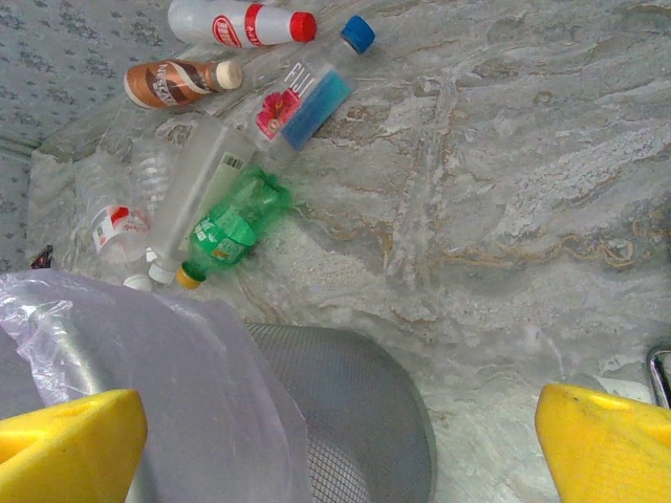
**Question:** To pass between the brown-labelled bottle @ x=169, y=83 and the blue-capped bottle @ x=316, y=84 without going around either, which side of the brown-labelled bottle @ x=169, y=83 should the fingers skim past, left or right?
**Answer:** right

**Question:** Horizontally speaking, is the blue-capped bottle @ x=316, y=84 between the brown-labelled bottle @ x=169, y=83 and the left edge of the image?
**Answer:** no

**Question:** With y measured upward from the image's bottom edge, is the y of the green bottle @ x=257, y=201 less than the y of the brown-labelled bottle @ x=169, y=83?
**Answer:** yes

